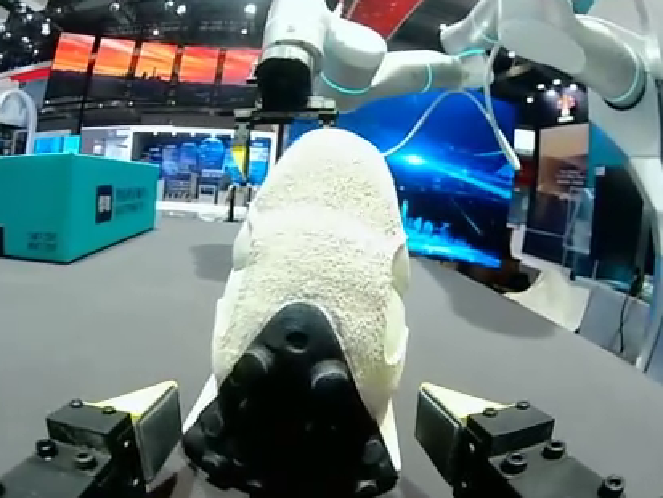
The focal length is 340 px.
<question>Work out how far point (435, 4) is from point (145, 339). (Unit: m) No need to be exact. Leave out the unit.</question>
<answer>6.16</answer>
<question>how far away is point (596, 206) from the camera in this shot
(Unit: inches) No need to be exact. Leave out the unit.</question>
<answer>40</answer>
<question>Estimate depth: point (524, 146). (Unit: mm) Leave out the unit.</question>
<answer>4776</answer>
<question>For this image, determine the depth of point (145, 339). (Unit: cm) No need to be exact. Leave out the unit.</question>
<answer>20</answer>
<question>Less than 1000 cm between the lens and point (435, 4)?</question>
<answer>yes</answer>
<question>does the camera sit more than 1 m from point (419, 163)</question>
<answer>yes</answer>
